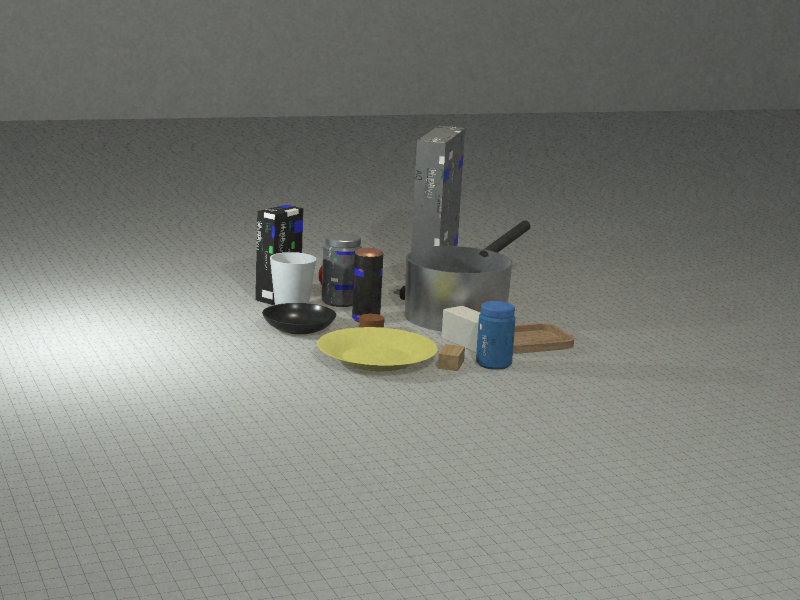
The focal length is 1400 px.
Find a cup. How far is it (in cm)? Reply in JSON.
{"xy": [292, 277], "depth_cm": 259.8}
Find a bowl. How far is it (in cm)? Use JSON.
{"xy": [299, 317], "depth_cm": 259.2}
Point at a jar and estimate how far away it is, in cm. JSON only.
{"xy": [339, 268], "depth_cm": 267.1}
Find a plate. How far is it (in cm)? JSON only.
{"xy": [377, 348], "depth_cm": 245.6}
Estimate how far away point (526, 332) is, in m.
2.593
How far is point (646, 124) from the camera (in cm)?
510.0
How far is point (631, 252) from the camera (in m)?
3.236
